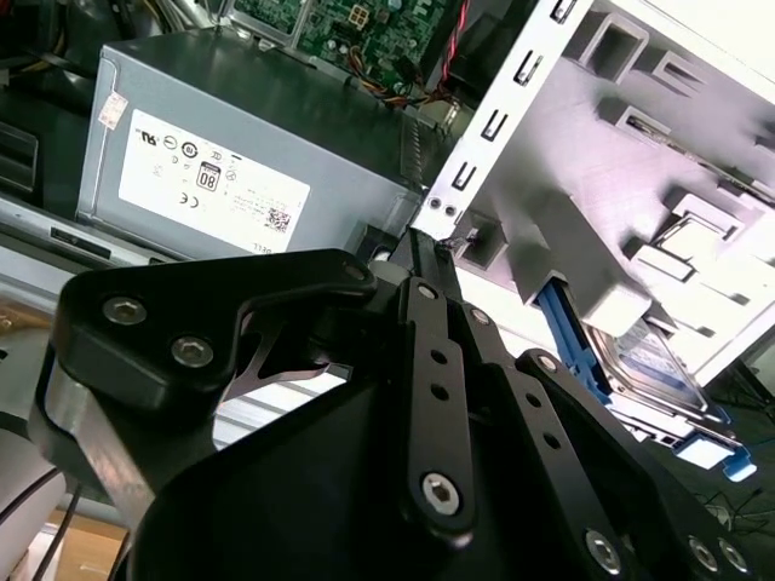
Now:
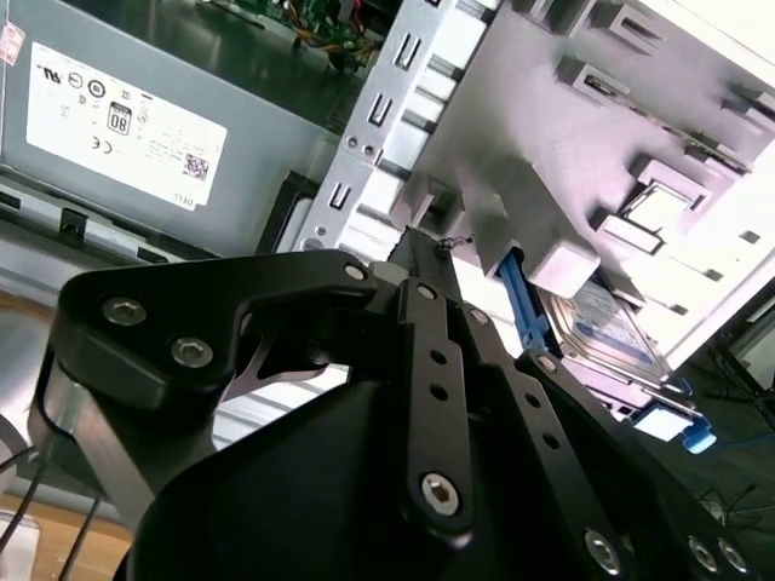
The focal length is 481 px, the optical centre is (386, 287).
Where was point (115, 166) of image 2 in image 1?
[200, 219]
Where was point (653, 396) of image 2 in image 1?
[695, 427]
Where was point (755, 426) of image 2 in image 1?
[762, 432]
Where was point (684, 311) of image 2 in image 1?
[711, 333]
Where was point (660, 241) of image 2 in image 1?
[692, 269]
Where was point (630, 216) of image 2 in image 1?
[663, 245]
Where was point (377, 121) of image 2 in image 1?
[459, 186]
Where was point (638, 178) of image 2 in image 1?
[673, 210]
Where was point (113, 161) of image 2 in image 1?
[198, 214]
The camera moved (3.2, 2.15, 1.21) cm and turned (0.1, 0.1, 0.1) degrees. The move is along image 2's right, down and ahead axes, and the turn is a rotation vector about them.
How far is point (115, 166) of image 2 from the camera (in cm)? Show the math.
Same point in image 1: (200, 219)
Lens distortion: small
Corrected for the turn = (200, 219) rotated by (-0.1, -0.1, -0.1) degrees = (199, 220)
Disparity in x = 199 - 115 = 84 px
Pixels from centre = 199 - 386 = -187 px
Depth = (focal length * move right - pixels from centre * move ahead) / disparity = (481 * 3.2 - (-187) * 1.21) / 84 = (1539.2 - (-226.27)) / 84 = 1765.47 / 84 = 21.0 cm
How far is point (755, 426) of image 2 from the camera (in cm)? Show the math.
Same point in image 1: (762, 432)
Lens distortion: small
Corrected for the turn = (762, 432) rotated by (-0.1, -0.1, -0.1) degrees = (761, 432)
Disparity in x = 761 - 755 = 6 px, too small to triangulate
Depth by eye ~ 156.8 cm
